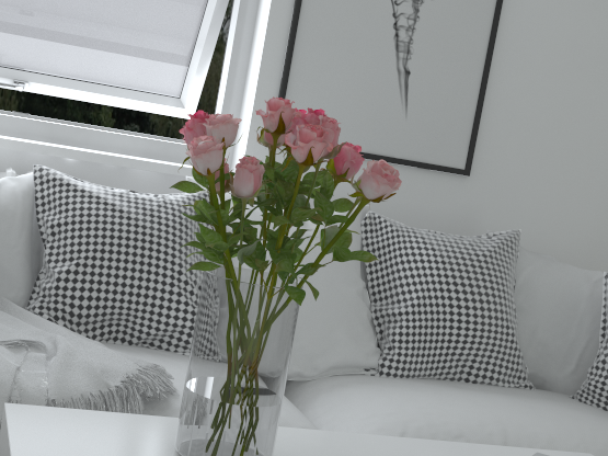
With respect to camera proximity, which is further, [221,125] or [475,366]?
[475,366]

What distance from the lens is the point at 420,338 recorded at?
272 cm

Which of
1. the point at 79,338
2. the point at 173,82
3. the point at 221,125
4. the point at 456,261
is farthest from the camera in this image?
the point at 173,82

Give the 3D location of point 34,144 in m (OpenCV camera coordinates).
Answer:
(-0.80, -0.25, 2.83)

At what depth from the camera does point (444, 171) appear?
335cm

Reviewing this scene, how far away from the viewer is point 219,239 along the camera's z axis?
1.46 m

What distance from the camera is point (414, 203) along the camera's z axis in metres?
3.35

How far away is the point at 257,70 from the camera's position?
3.12 metres

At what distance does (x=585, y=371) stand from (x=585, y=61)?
3.77 ft

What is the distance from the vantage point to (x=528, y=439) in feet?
8.00

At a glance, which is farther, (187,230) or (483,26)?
(483,26)

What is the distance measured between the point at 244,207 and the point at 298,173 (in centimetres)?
11

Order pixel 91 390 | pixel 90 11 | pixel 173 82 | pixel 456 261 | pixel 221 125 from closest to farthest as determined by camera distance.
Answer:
1. pixel 221 125
2. pixel 91 390
3. pixel 456 261
4. pixel 90 11
5. pixel 173 82

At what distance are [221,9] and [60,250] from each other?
1226 millimetres

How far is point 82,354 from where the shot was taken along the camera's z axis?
2.11 m

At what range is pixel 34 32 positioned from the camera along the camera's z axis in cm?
328

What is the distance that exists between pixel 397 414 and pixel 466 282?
0.58 meters

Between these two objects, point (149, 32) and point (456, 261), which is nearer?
point (456, 261)

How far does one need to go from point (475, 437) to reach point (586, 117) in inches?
61.6

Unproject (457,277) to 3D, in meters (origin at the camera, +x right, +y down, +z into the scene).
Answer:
(0.43, 0.14, 2.82)

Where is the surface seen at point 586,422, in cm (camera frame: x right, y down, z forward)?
(73, 51, 261)

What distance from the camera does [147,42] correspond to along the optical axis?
11.1 ft

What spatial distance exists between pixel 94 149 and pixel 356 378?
3.74 feet
